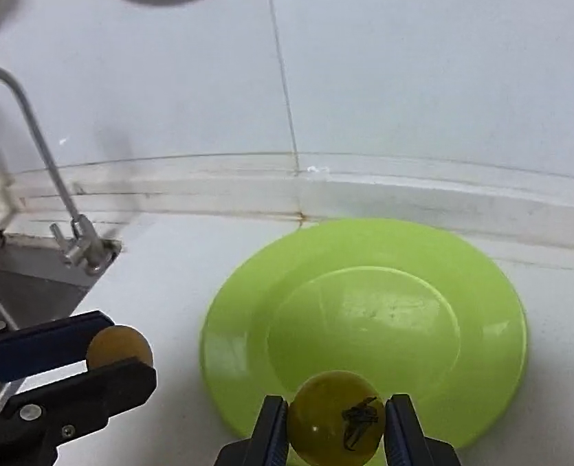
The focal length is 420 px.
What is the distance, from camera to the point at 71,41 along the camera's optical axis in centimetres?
38.7

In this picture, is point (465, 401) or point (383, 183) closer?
point (465, 401)

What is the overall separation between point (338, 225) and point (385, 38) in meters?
0.159

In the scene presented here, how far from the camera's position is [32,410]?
0.097m

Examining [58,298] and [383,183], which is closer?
[383,183]

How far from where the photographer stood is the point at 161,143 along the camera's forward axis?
1.432 feet

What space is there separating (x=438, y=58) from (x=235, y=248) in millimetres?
240

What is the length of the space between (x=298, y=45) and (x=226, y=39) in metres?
0.065

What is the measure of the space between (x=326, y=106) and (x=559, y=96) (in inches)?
7.45

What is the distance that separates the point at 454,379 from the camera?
0.231 m

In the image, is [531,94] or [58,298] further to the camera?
[58,298]

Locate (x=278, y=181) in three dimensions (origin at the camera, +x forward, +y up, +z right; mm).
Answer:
(397, 48, -9)

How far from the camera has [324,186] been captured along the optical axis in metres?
0.381

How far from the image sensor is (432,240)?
0.322 metres

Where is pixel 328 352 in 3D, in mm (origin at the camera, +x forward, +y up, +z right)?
(272, -79, 27)

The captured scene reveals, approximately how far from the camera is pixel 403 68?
11.92 inches

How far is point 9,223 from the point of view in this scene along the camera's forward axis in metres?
0.578
